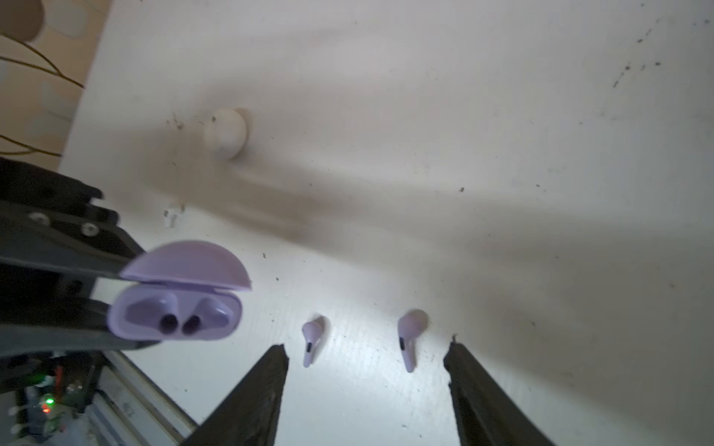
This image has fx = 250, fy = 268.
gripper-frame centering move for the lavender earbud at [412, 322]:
Right: 3.2 centimeters, down: 4.4 centimeters.
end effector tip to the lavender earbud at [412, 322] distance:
7.8 centimeters.
